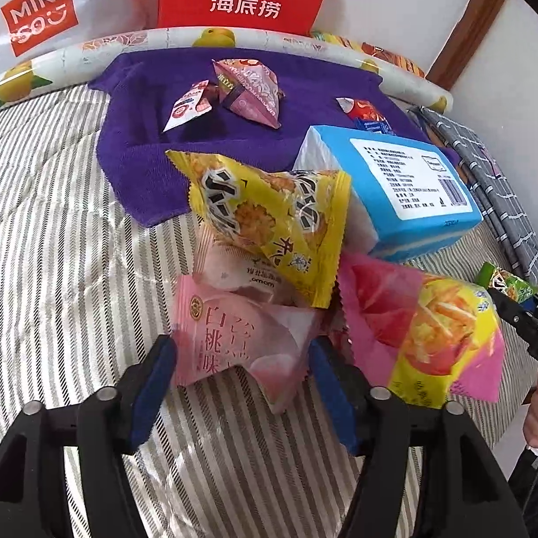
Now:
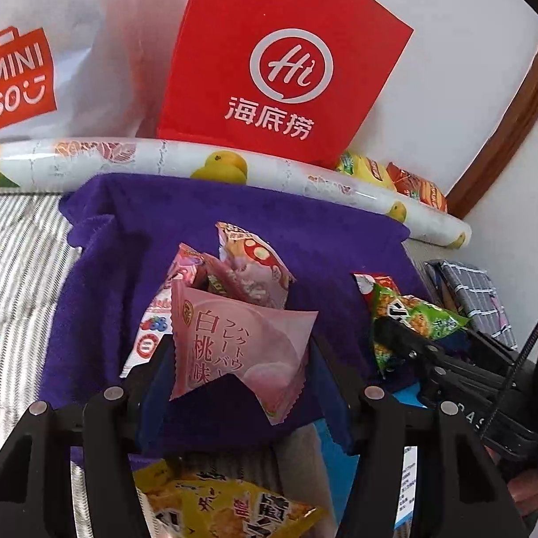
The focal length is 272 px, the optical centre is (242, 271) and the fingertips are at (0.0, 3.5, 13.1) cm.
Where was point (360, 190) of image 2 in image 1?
[330, 48]
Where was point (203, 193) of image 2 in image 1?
[203, 55]
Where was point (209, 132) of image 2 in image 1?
[200, 22]
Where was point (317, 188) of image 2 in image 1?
[293, 47]
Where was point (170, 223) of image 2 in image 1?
[181, 77]
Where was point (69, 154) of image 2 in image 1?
[95, 47]
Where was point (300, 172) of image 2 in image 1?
[277, 36]
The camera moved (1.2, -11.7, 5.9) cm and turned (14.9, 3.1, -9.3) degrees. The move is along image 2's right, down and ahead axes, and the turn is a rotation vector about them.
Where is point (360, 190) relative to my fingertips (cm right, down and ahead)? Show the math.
In image 1: (330, 48)
Lens distortion: too large to triangulate
Depth ≈ 29.6 cm
Right of the camera ≈ 14.3 cm
Down from the camera ≈ -9.8 cm
From the fingertips = (right, down, depth) - fingertips = (14.3, -9.8, 29.6) - (0.0, 3.5, 13.1) = (14.3, -13.3, 16.5) cm
Between the fingers? no
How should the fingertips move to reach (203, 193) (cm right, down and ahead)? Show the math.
In image 1: (203, 55)
Lens distortion: too large to triangulate
Depth ≈ 23.8 cm
Right of the camera ≈ -3.5 cm
Down from the camera ≈ -7.1 cm
From the fingertips = (right, down, depth) - fingertips = (-3.5, -7.1, 23.8) - (0.0, 3.5, 13.1) = (-3.5, -10.6, 10.7) cm
Between the fingers? no
